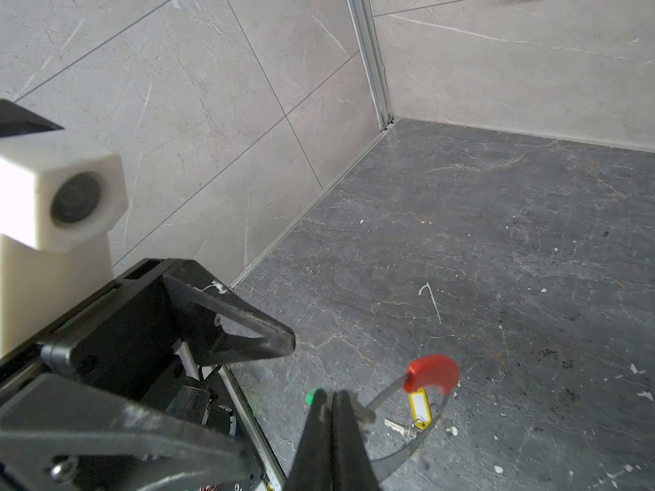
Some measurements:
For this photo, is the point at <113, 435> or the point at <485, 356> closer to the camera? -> the point at <113, 435>
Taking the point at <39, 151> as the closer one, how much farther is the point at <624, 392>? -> around 20 cm
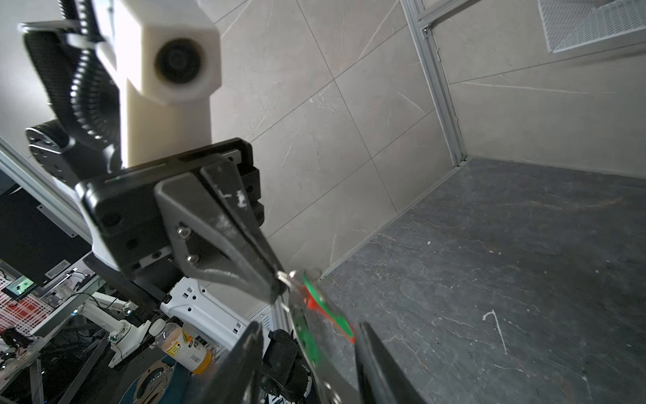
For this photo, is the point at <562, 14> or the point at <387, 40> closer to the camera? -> the point at <562, 14>
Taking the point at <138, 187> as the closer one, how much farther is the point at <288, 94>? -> around 51 cm
